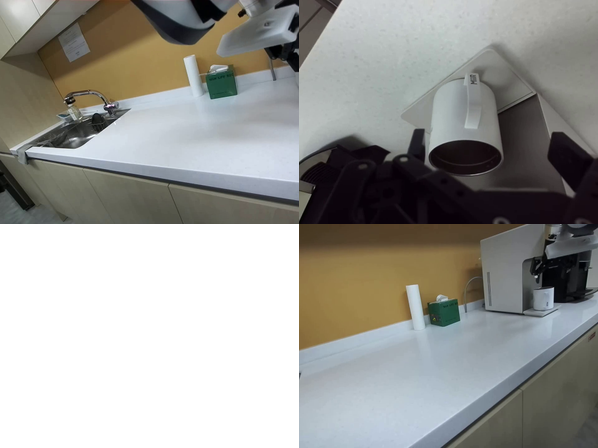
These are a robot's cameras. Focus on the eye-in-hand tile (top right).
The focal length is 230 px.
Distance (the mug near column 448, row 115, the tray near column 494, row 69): 0.08 m
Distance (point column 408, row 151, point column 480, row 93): 0.13 m
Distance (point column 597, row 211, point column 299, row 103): 0.44 m
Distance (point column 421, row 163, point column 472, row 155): 0.19 m
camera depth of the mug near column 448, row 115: 0.26 m
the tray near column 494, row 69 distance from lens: 0.29 m
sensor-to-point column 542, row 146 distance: 0.27 m
